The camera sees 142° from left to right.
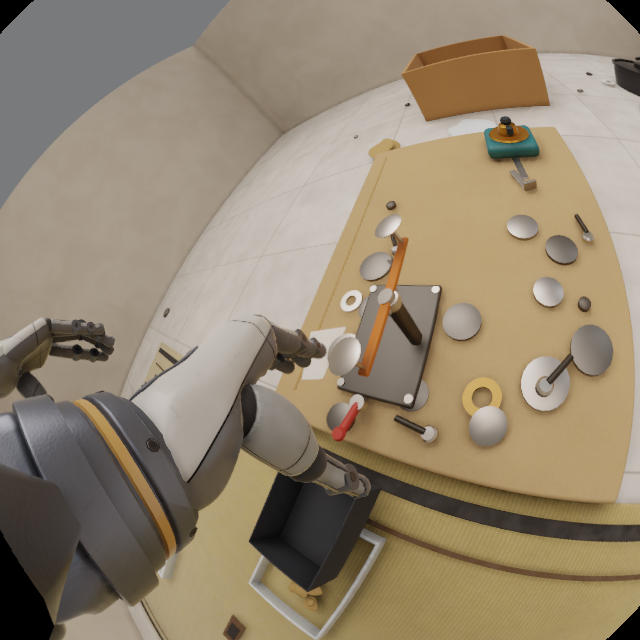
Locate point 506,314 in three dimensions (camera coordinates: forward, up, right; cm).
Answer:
(36.2, 0.9, 31.8)

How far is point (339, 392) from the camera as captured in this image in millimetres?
494

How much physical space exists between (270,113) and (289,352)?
3.515m

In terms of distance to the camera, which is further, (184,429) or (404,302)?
(404,302)

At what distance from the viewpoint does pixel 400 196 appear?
26.37 inches

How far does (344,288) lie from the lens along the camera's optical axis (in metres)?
0.624

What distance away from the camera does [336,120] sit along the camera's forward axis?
5.714 ft

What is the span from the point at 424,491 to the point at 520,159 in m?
0.827

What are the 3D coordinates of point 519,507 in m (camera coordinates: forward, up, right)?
(0.236, -0.288, 0.306)

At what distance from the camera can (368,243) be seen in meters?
0.652

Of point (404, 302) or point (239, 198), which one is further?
point (239, 198)

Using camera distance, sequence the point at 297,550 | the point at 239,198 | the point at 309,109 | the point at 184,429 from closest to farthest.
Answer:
the point at 184,429, the point at 297,550, the point at 239,198, the point at 309,109

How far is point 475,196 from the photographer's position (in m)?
0.508

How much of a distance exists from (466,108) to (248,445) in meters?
1.401

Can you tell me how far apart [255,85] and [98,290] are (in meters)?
2.778

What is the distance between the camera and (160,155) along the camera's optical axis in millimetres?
1738

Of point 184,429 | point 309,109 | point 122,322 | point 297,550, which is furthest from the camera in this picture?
point 309,109

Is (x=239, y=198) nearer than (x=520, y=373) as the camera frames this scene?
No

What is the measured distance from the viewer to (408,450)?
36.2 centimetres

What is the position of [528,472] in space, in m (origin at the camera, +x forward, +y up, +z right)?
(0.233, -0.214, 0.292)

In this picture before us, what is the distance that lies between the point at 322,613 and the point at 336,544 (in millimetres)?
279

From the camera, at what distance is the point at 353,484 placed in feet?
0.410

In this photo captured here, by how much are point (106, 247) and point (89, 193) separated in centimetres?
51.5
